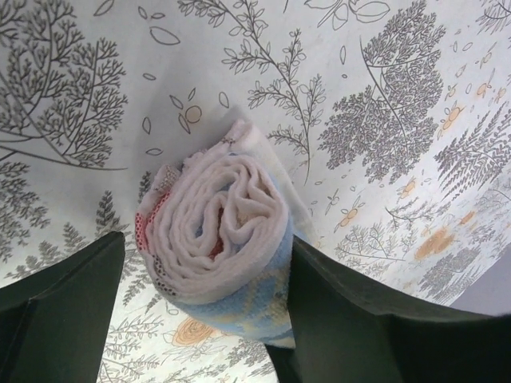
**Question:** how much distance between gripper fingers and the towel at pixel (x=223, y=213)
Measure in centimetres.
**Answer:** Right now, the towel at pixel (x=223, y=213) is 3.1 centimetres from the gripper tips.

